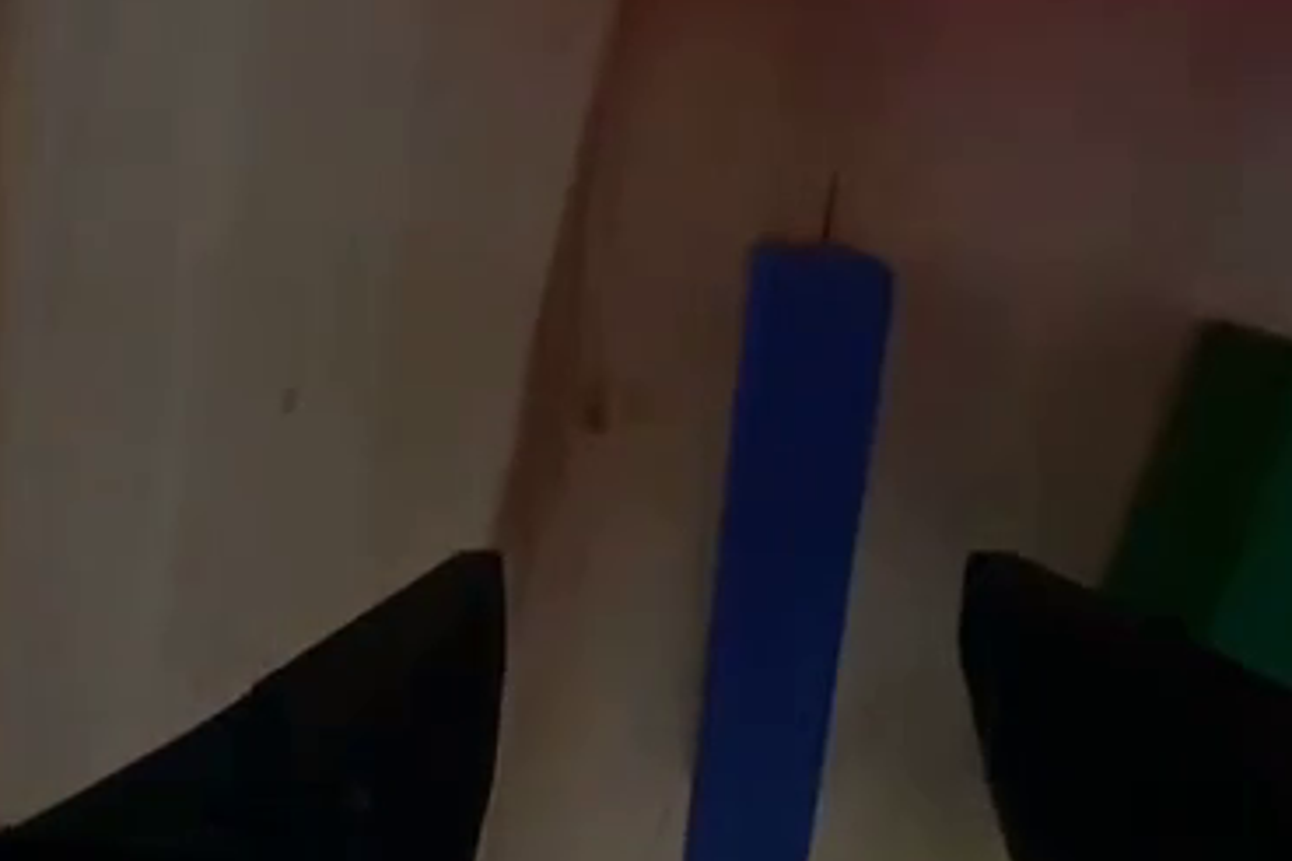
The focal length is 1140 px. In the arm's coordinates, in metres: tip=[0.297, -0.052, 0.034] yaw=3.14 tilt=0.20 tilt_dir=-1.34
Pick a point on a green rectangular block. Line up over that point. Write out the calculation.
Green rectangular block: pixel (1272, 502)
Where the gripper would land: (731, 544)
Gap right in the picture ≈ 0.061 m
Gap up in the picture ≈ 0.006 m
Picture right, in the arm's axes = (cos(yaw), sin(yaw)) = (cos(3.14), sin(3.14)) = (-1.000, 0.002)
Picture up, in the arm's axes = (-sin(yaw), cos(yaw)) = (-0.002, -1.000)
Move = gap right · picture right + gap up · picture up = 0.061 · (-1.000, 0.002) + 0.006 · (-0.002, -1.000) = (-0.061, -0.006) m
Target = tip + move = (0.297, -0.052) + (-0.061, -0.006) = (0.236, -0.058) m
Length of the move = √((-0.061)² + (-0.006)²) = 0.061 m
Lined up already (within 0.02 m)? 0.061 ≥ 0.02, so no
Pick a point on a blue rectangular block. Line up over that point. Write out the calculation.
Blue rectangular block: pixel (786, 575)
Where the gripper would land: (731, 544)
Gap right in the picture ≈ 0.006 m
Gap up in the picture ≈ -0.004 m
Picture right, in the arm's axes = (cos(yaw), sin(yaw)) = (cos(3.14), sin(3.14)) = (-1.000, 0.002)
Picture up, in the arm's axes = (-sin(yaw), cos(yaw)) = (-0.002, -1.000)
Move = gap right · picture right + gap up · picture up = 0.006 · (-1.000, 0.002) + (-0.004) · (-0.002, -1.000) = (-0.006, 0.004) m
Target = tip + move = (0.297, -0.052) + (-0.006, 0.004) = (0.291, -0.048) m
Length of the move = √((-0.006)² + 0.004²) = 0.007 m
Lined up already (within 0.02 m)? 0.007 < 0.02, so yes
